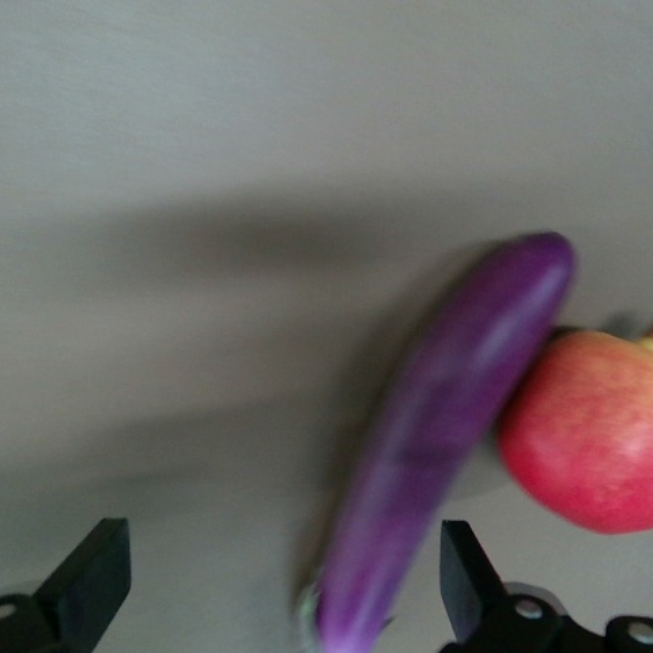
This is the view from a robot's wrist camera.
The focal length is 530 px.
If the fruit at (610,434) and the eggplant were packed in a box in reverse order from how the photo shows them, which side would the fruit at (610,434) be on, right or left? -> left
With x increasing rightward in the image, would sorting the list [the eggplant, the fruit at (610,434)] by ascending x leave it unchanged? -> yes
